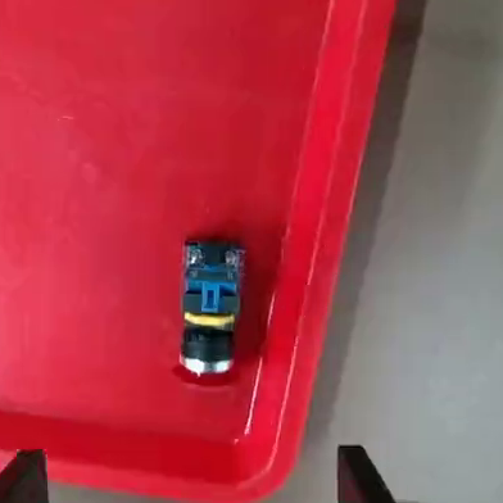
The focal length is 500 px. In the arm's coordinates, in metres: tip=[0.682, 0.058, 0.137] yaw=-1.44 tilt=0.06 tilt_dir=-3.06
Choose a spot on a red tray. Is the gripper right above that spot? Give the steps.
Red tray: at (30, 130)
Where the gripper would land: (207, 353)
Offset right in the image ≈ -0.092 m
Offset up in the image ≈ 0.112 m
Image right, in the arm's axes = (cos(yaw), sin(yaw)) = (cos(-1.44), sin(-1.44)) = (0.130, -0.991)
Image up, in the arm's axes = (-sin(yaw), cos(yaw)) = (0.991, 0.130)
Move = offset right × image right + offset up × image up = -0.092 × (0.130, -0.991) + 0.112 × (0.991, 0.130) = (0.099, 0.106) m
Goal = tip + move = (0.682, 0.058) + (0.099, 0.106) = (0.781, 0.164) m
Length of the move = √(0.099² + 0.106²) = 0.145 m
Lined up (within 0.02 m)? 0.145 ≥ 0.02, so no
